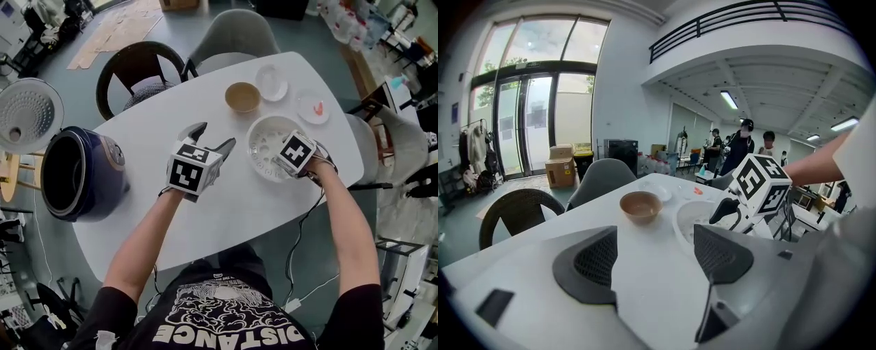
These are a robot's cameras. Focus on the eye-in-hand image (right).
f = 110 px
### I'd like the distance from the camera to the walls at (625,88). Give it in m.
About 2.597 m from the camera.

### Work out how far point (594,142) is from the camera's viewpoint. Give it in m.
I'd estimate 2.646 m.

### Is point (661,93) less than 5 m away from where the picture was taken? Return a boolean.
True

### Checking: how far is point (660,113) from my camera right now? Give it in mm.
Approximately 3613 mm.

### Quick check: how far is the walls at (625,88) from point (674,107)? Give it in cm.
Best guess: 203.3 cm.

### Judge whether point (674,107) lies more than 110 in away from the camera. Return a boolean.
True

